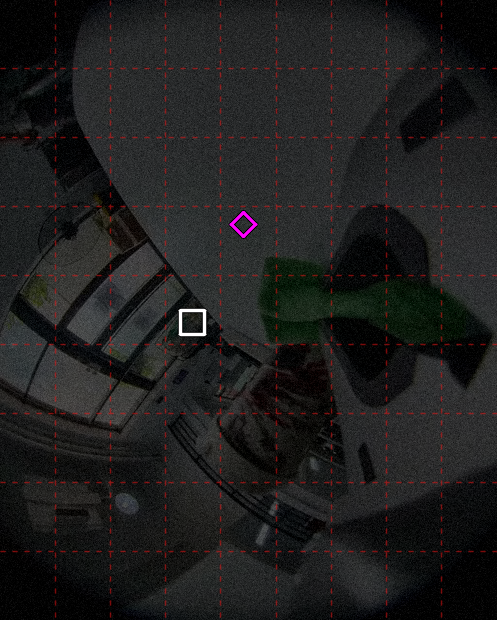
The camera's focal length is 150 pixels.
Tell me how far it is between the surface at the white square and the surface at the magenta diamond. 3.46 m.
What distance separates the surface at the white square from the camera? 3.33 m.
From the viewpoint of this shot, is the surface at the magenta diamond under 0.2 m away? Yes.
